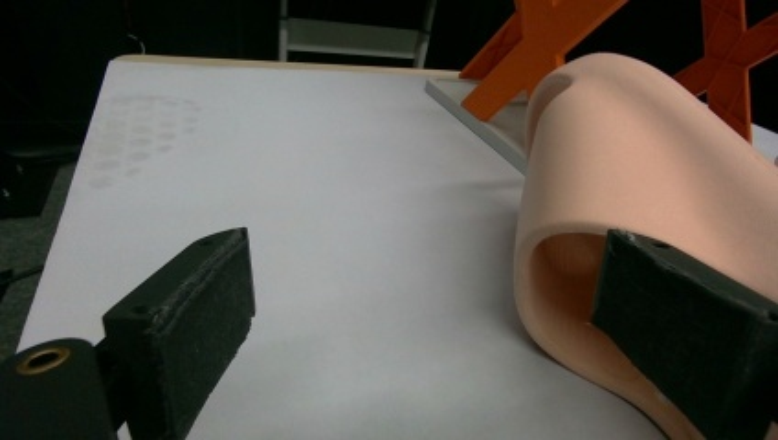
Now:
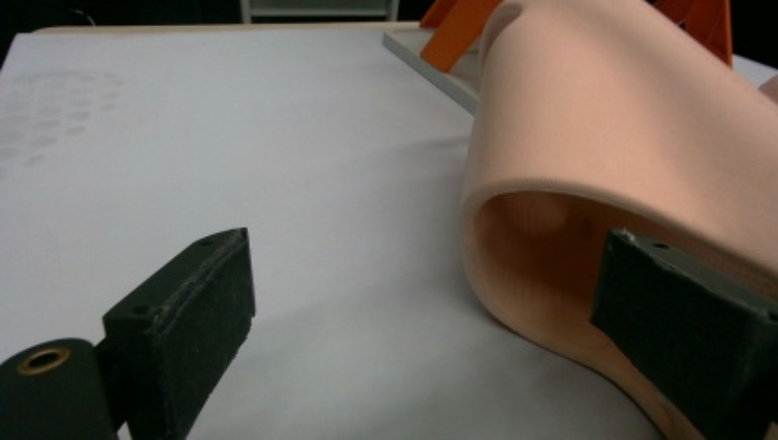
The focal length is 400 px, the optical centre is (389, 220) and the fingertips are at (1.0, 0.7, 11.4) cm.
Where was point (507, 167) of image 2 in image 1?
[561, 211]
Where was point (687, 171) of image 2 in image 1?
[713, 226]
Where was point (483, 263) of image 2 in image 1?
[532, 296]
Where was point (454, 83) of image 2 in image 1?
[492, 131]
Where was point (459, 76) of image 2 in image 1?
[498, 125]
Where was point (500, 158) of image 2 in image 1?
[558, 203]
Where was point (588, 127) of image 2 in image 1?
[629, 183]
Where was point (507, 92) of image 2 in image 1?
[558, 148]
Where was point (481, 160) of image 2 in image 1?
[539, 203]
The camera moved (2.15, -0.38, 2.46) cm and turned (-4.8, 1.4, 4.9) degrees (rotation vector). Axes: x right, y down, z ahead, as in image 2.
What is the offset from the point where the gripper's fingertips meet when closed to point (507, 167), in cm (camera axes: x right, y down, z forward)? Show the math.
In image 1: (561, 211)
Lens distortion: small
With the camera's turn undone = (561, 211) rotated by (4.8, -1.4, -4.9) degrees = (548, 163)
Parallax in x = 548 - 507 = 41 px
Pixels from centre = 548 - 389 = 159 px
Depth = (focal length * move right - pixels from centre * move ahead) / parallax = (400 * 2.15 - 159 * 2.46) / 41 = (860 - 391.14) / 41 = 468.86 / 41 = 11.4 cm
Right of the camera = (x - centre x) * depth / focal length = (507 - 389) * 11.4 / 400 = 3.4 cm
Down from the camera = (y - centre y) * depth / focal length = (167 - 220) * 11.4 / 400 = -1.5 cm
Offset = (right, down, depth) - fingertips = (3.4, -1.5, 11.4) - (1.0, 0.7, 11.4) = (2.4, -2.2, 0.0) cm
Is that point where the fingertips would close? no
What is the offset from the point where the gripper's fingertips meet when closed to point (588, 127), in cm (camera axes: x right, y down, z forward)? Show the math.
In image 1: (629, 183)
Lens distortion: small
With the camera's turn undone = (629, 183) rotated by (4.8, -1.4, -4.9) degrees = (614, 130)
Parallax in x = 614 - 588 = 26 px
Pixels from centre = 614 - 389 = 225 px
Depth = (focal length * move right - pixels from centre * move ahead) / parallax = (400 * 2.15 - 225 * 2.46) / 26 = (860 - 553.5) / 26 = 306.5 / 26 = 11.8 cm
Right of the camera = (x - centre x) * depth / focal length = (588 - 389) * 11.8 / 400 = 5.9 cm
Down from the camera = (y - centre y) * depth / focal length = (127 - 220) * 11.8 / 400 = -2.7 cm
Offset = (right, down, depth) - fingertips = (5.9, -2.7, 11.8) - (1.0, 0.7, 11.4) = (4.9, -3.4, 0.4) cm
Is that point where the fingertips would close? no
